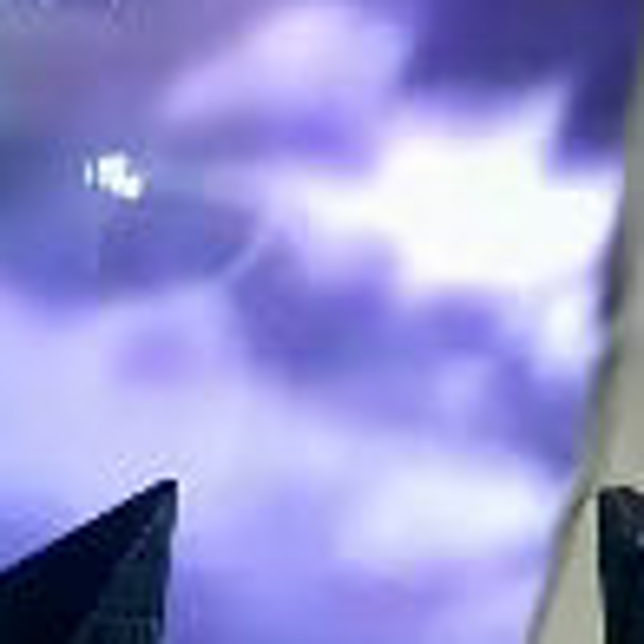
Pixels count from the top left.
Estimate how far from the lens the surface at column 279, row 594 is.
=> 0.304 m
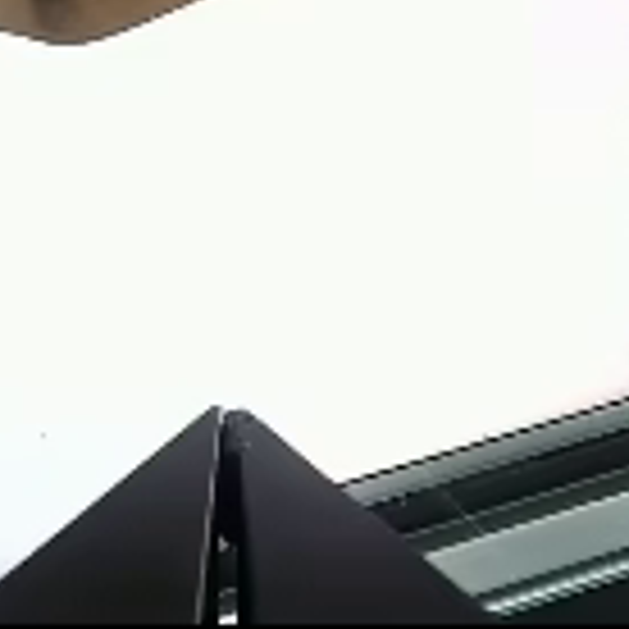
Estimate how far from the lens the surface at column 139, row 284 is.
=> 0.412 m
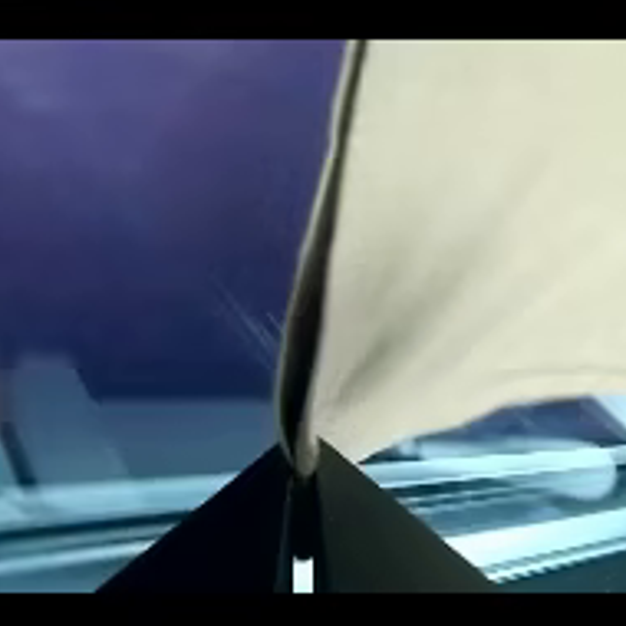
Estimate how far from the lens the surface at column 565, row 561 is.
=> 0.441 m
